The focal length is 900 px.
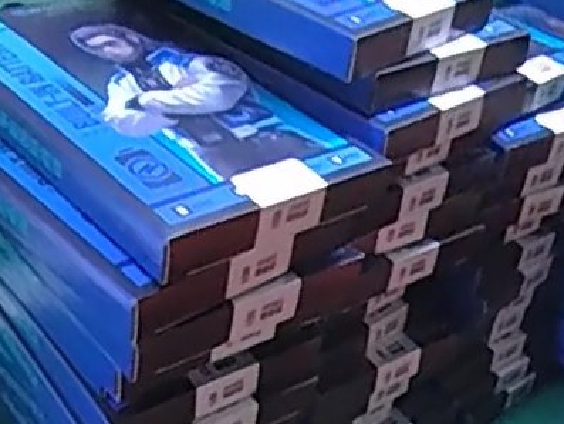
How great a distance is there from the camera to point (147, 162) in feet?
0.924

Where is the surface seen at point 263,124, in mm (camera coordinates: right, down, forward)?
(-6, -31, 316)

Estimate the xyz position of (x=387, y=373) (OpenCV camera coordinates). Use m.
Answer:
(0.050, 0.077, 0.432)

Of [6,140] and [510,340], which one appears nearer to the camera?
[6,140]

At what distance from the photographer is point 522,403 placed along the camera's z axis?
536 millimetres

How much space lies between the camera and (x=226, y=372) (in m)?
0.332

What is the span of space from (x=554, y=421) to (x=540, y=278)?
0.317ft

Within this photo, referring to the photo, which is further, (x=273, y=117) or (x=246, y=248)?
(x=273, y=117)

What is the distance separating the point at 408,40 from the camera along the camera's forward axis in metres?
0.323

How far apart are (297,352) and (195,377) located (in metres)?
0.049

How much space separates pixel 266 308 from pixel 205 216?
0.050 m

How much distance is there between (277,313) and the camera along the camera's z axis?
0.305 meters

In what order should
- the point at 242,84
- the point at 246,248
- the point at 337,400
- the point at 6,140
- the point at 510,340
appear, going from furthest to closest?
the point at 510,340 > the point at 337,400 > the point at 242,84 > the point at 6,140 > the point at 246,248

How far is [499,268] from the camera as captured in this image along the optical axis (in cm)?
45.6

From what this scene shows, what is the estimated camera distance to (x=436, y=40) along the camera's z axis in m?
0.342

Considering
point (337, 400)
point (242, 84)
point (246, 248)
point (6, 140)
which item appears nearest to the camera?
point (246, 248)

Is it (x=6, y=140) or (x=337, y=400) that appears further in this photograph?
(x=337, y=400)

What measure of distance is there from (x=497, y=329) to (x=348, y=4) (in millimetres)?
250

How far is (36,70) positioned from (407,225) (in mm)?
160

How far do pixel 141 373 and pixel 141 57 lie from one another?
12.7cm

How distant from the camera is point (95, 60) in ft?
1.112

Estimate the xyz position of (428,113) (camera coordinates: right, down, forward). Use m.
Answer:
(0.055, -0.037, 0.340)

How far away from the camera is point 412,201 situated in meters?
0.366
